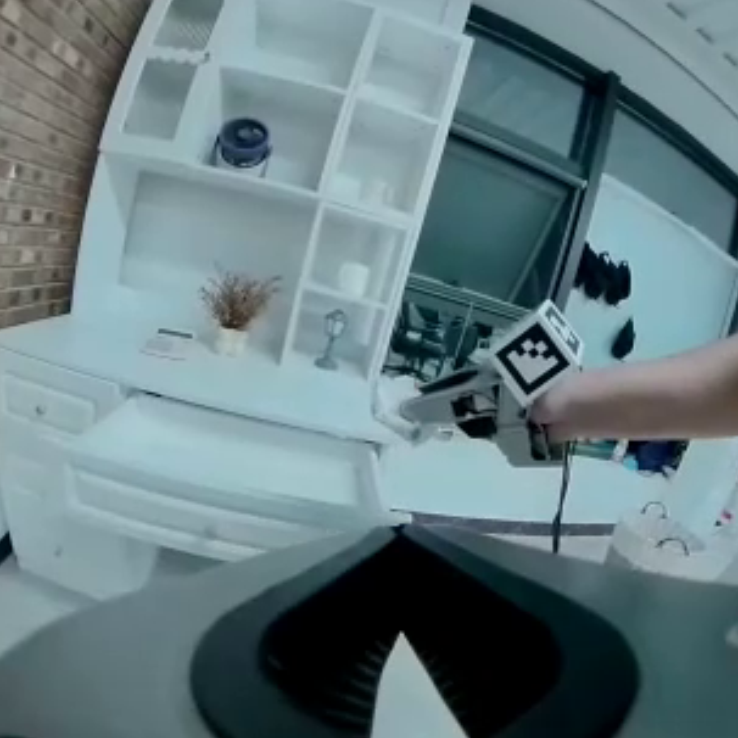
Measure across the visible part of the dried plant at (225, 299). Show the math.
Physical span ≈ 20.0 cm
Edge pixels: (200, 296), (267, 305)
Apparent span = √((267 - 200)² + (305 - 296)²) = 68 px
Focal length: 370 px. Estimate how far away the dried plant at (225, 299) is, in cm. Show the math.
Distance = focal length · physical span / apparent span = 370 · 20.0 / 68 = 108.8 cm
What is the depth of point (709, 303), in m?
2.09
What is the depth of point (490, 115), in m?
1.71
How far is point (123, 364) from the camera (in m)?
0.77
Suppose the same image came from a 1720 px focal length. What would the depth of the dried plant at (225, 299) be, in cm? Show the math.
Distance = focal length · physical span / apparent span = 1720 · 20.0 / 68 = 505.9 cm
